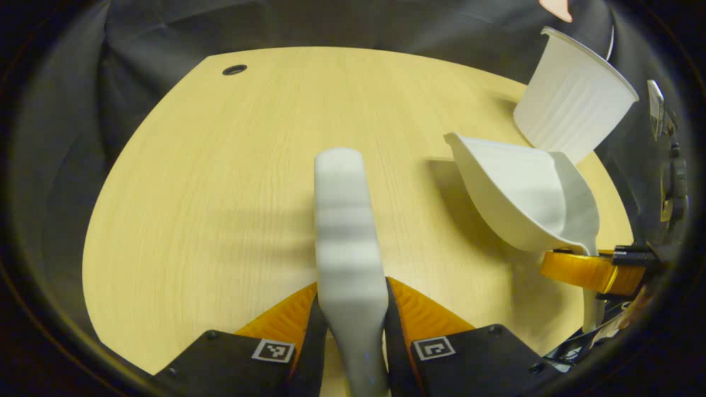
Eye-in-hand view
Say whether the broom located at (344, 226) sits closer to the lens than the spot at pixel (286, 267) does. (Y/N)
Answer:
Y
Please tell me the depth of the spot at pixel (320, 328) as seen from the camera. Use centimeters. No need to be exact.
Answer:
Approx. 9 centimeters
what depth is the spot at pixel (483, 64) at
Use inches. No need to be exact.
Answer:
Approx. 21 inches
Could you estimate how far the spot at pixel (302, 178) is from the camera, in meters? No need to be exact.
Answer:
Approx. 0.25 meters
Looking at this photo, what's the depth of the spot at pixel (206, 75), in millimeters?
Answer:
Approx. 377 millimeters
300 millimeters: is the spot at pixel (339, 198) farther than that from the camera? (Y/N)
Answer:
N
